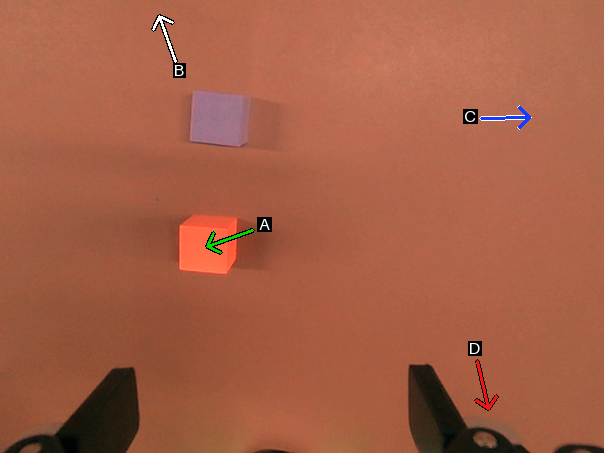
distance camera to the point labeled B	0.574 m
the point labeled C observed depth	0.570 m
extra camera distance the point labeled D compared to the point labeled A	0.097 m
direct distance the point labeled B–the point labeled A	0.301 m
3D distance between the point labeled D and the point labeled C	0.424 m
